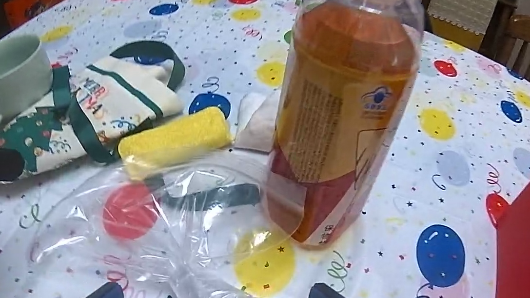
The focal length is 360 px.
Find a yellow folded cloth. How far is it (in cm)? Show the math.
Position in the image: (175, 137)
Edge pixels: (123, 162), (226, 120)
Size in pixels = √((226 - 123)² + (162 - 120)²) = 111 px
Physical size ≈ 8.6 cm
Distance from the camera = focal length × physical size / size in pixels = 360 × 8.6 / 111 = 27.9 cm
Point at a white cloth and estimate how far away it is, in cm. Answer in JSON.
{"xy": [253, 120], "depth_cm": 27.7}
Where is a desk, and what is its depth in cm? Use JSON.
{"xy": [445, 174], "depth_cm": 27.4}
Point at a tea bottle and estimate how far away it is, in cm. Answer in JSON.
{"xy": [348, 106], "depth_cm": 14.6}
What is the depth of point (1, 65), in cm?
30.1
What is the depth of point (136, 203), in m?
0.256
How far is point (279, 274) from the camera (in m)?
0.226
